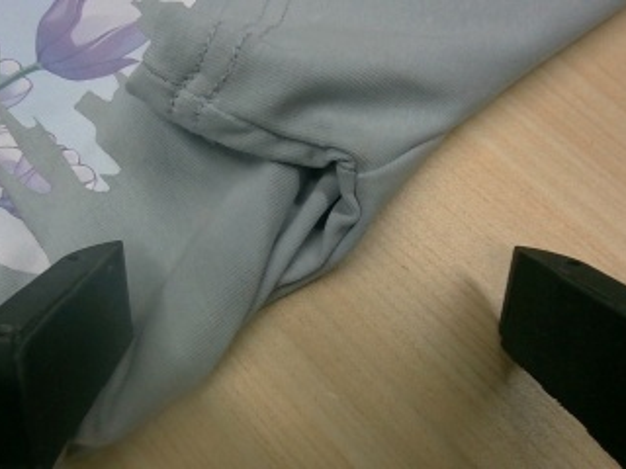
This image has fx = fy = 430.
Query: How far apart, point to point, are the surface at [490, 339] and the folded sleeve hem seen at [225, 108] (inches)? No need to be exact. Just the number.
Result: 3
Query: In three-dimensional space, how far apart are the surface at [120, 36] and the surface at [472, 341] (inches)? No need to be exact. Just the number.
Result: 5
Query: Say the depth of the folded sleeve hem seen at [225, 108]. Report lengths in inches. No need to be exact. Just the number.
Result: 4
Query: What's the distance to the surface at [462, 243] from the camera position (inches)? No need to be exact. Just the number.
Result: 4
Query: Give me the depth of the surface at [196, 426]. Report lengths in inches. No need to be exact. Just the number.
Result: 4
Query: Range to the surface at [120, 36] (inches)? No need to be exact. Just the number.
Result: 4
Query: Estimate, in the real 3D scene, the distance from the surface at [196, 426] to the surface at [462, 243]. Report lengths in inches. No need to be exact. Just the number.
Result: 3
